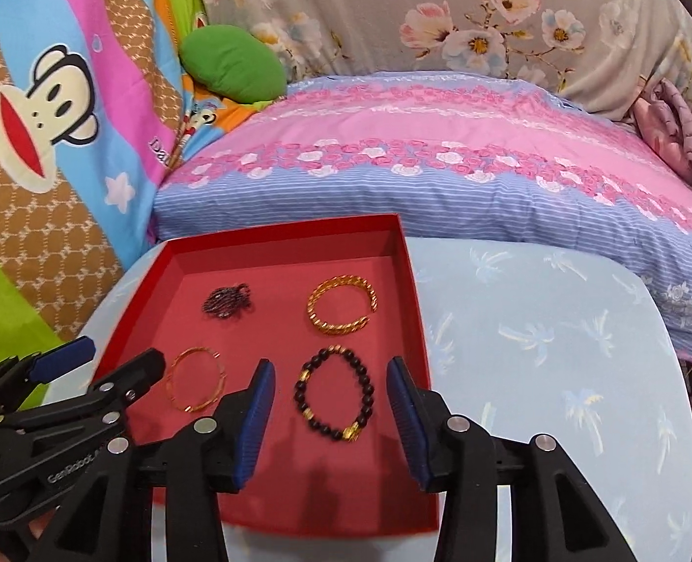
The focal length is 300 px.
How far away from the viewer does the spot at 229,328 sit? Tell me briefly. The depth of the spot at 229,328 is 252 millimeters.
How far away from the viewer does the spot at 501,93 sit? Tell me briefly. The depth of the spot at 501,93 is 676 millimeters.
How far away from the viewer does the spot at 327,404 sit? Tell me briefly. The depth of the spot at 327,404 is 195 millimeters.
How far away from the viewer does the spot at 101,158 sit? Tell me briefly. The depth of the spot at 101,158 is 299 millimeters.
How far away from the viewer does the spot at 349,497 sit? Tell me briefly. The depth of the spot at 349,497 is 147 millimeters.
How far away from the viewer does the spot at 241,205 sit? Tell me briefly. The depth of the spot at 241,205 is 377 millimeters.
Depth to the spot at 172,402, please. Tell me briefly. Seen from the camera, the spot at 172,402 lies at a depth of 201 millimeters.
